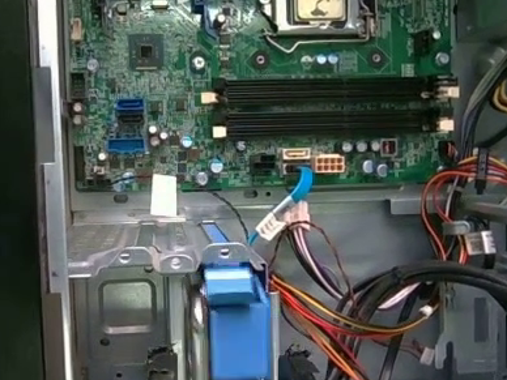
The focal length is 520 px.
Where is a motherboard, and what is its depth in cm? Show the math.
Position in the image: (258, 15)
Edges: (66, 25), (449, 21)
Span in the image = √((449 − 66)² + (25 − 21)²) = 383 px
Physical span ≈ 24.5 cm
Distance from the camera = focal length × physical span / span in the image = 520 × 24.5 / 383 = 33.3 cm
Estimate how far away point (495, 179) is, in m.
0.297
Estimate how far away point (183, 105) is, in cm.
32.1
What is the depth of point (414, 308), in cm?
34.7
